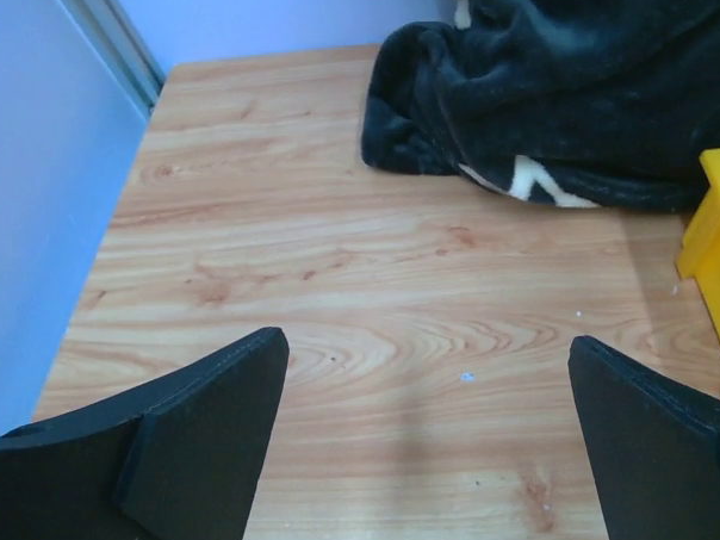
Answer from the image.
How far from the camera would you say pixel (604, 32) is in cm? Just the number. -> 24.2
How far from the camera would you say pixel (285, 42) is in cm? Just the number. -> 51.6
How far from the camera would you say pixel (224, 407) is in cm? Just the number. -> 11.6
